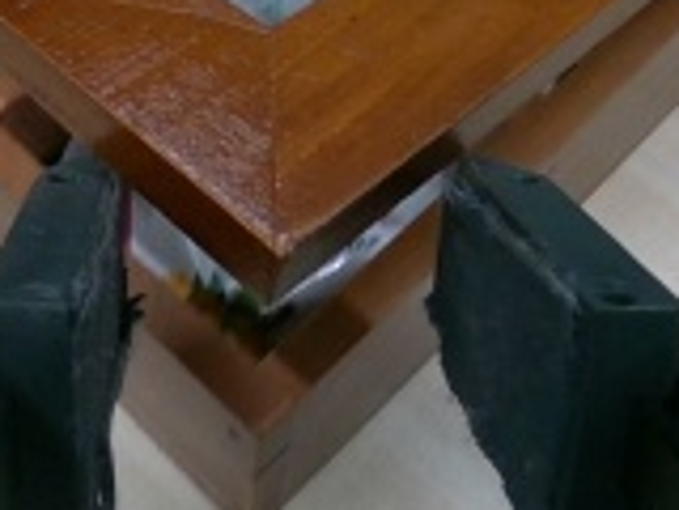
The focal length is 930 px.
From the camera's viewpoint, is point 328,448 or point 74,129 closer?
point 74,129

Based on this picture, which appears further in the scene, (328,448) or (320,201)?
(328,448)

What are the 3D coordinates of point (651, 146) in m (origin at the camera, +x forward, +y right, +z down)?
(0.205, 0.065, -0.023)

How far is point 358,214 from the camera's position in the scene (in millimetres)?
89

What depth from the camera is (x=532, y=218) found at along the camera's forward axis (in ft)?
0.282

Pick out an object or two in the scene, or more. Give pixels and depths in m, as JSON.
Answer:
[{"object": "lid", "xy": [154, 14], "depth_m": 0.098}]

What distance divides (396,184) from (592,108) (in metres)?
0.050

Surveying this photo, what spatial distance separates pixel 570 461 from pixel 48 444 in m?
0.041

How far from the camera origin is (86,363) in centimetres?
7.4

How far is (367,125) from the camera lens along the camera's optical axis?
3.60 inches

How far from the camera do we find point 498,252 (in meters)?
0.086

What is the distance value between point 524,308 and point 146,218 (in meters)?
0.043

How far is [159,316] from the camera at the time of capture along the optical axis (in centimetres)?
9.8

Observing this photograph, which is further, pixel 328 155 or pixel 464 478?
pixel 464 478

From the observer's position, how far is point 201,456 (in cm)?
14.0

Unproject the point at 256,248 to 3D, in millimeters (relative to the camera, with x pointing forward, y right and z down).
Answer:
(83, -8, -1)

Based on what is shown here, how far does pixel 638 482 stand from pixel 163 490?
0.096 metres

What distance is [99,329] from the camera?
0.079 metres
